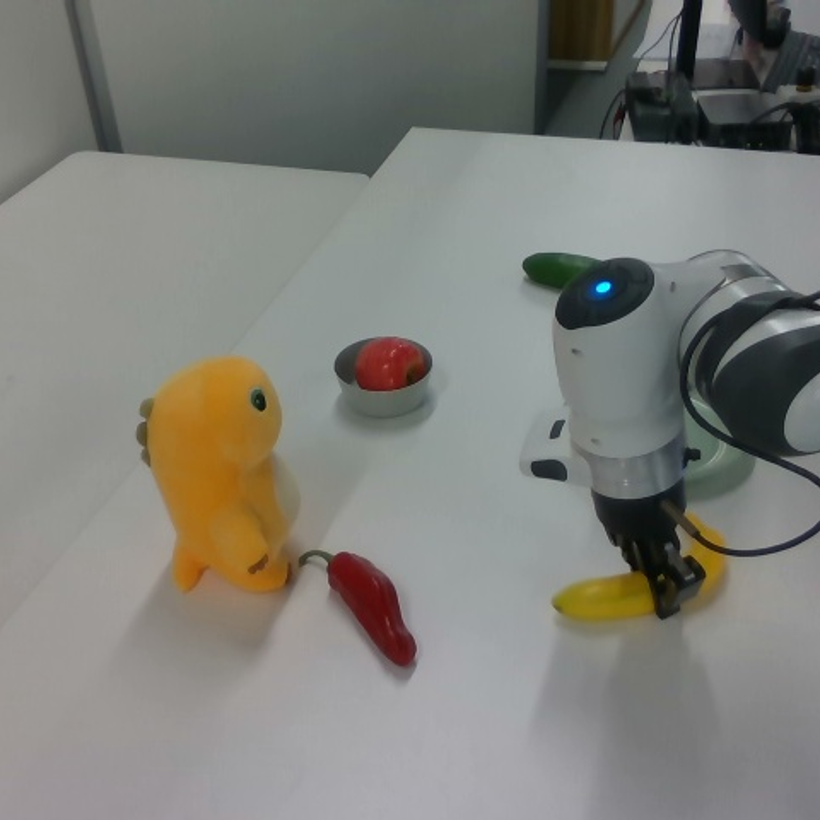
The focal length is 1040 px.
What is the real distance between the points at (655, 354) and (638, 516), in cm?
16.4
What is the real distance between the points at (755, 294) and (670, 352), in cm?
6.9
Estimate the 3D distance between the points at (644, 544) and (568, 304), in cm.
24.9
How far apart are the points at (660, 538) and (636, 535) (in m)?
0.020
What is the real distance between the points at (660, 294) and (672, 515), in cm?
21.1
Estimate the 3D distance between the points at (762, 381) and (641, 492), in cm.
15.8
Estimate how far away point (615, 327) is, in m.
0.709
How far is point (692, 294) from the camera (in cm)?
73.8
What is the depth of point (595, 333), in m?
0.716
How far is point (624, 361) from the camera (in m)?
0.722
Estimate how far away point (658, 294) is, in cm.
71.6
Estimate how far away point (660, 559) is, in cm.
86.1
